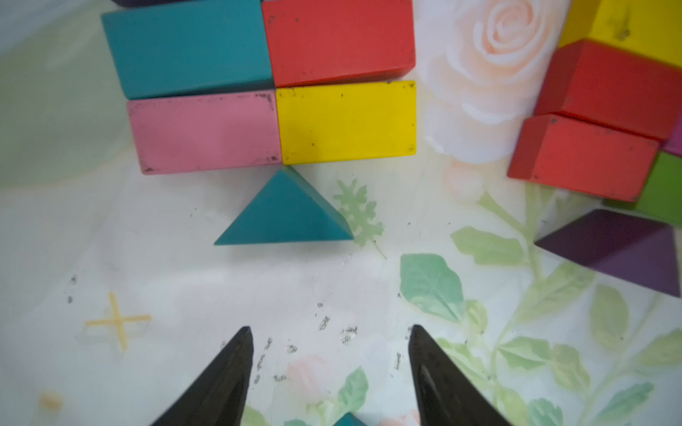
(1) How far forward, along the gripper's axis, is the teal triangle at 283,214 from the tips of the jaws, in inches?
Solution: ~0.8 inches.
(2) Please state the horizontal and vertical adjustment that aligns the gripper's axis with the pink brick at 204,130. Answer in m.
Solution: Left 0.054 meters / up 0.069 meters.
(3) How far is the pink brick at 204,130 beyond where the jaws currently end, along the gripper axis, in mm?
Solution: ~41 millimeters.
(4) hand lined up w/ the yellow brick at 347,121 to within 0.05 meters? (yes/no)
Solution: No.
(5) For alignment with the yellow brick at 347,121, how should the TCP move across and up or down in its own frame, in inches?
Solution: Right 0.2 inches / up 2.8 inches.
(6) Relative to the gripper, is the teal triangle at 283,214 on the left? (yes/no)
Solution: Yes.
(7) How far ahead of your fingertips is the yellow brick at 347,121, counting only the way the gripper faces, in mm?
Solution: ~46 millimeters.
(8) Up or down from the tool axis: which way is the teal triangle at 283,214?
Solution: Up.
